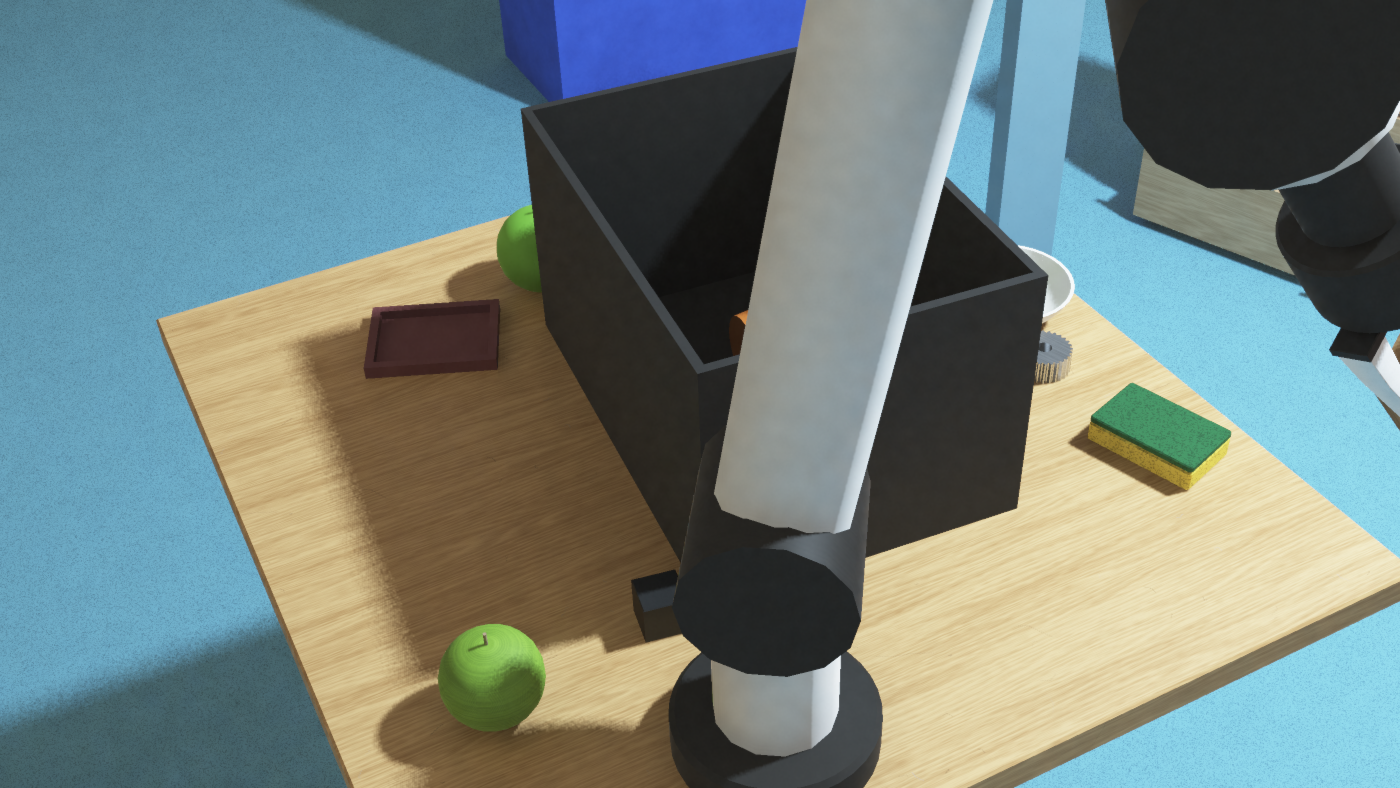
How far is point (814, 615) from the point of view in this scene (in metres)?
0.884

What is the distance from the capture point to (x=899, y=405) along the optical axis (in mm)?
1094

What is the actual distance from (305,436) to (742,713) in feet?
1.672

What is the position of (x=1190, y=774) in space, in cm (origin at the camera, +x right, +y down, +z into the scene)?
(60.7, 47.1, 194.2)

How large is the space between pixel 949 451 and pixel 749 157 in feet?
1.231

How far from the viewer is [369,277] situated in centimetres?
148.4

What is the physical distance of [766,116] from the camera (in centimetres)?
136.7

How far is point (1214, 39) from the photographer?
1.909ft

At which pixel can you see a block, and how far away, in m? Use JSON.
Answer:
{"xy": [655, 605], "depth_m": 1.103}

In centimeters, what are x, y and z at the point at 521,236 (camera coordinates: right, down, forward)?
(-16.0, -14.1, 140.7)

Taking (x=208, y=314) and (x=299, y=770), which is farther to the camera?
(x=299, y=770)

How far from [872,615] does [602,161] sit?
457mm

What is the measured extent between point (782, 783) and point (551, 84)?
2460 millimetres

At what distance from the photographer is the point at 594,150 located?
1.320 m

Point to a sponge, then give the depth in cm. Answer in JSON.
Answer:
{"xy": [1159, 435], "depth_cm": 123.8}

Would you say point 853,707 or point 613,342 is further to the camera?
point 613,342

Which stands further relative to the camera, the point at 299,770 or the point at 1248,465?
the point at 299,770

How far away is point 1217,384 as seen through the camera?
2522 millimetres

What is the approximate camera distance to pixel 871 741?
1.005 metres
